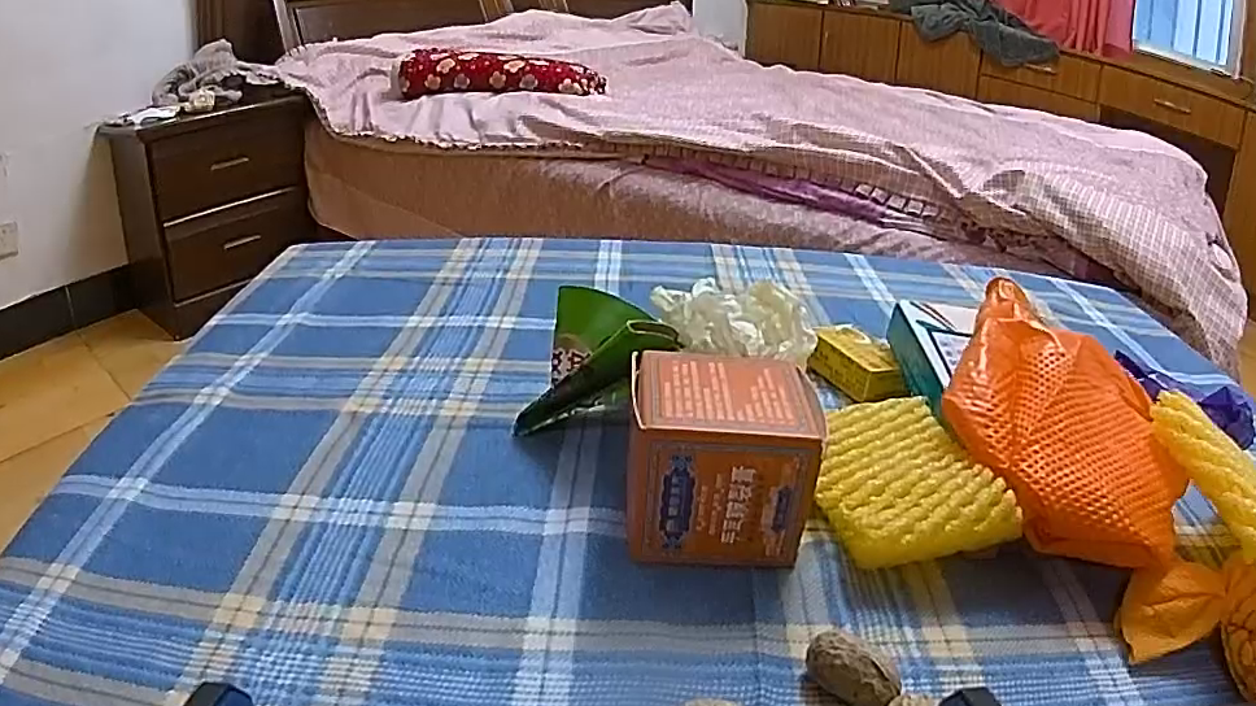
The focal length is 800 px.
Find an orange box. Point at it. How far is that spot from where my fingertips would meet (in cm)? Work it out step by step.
Where the fingertips would meet: pixel (598, 668), depth ≈ 13.1 cm
Orange box: pixel (728, 438), depth ≈ 19.8 cm
Forward = object depth - fingertip depth = 19.8 - 13.1 = 6.7 cm
Right of the fingertips ≈ 3.2 cm
Down from the fingertips ≈ -4.0 cm
Straight-line distance = √(forward² + right² + down²) = √(6.7² + 3.2² + (-4.0)²) = 8.4 cm
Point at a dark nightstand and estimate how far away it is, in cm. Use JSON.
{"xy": [217, 186], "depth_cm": 158.9}
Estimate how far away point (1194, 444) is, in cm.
19.7
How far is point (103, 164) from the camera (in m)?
1.64
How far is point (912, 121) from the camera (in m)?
1.52
